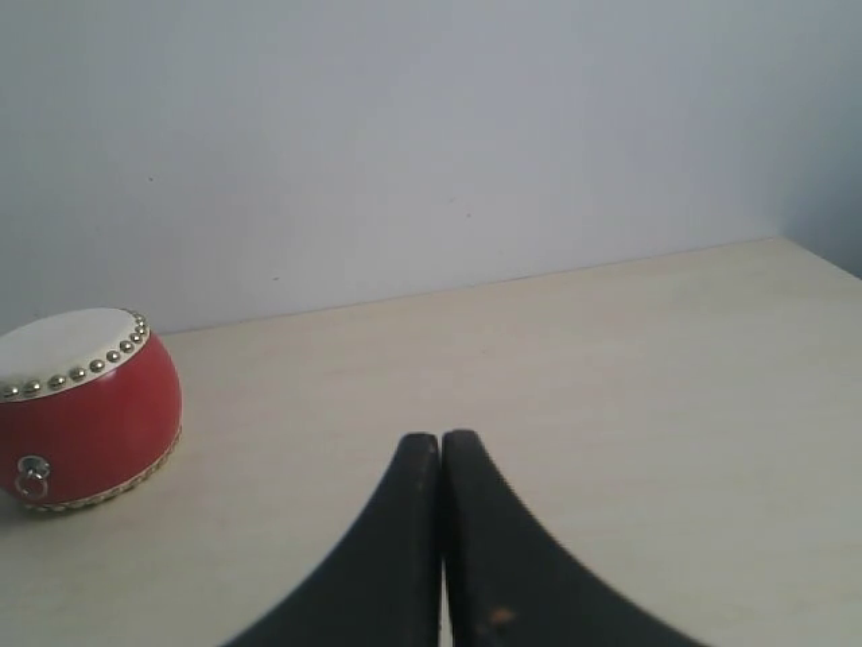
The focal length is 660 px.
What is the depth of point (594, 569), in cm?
36.0
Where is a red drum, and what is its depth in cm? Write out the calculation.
Position in the image: (90, 405)
Opposite edges: (90, 310), (90, 503)
Size in pixels = 503 - 310 = 193 px
Physical size: about 13.6 cm
Distance = focal length * physical size / size in pixels = 660 * 13.6 / 193 = 46.5 cm
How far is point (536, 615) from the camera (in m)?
0.065
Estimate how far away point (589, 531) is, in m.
0.384
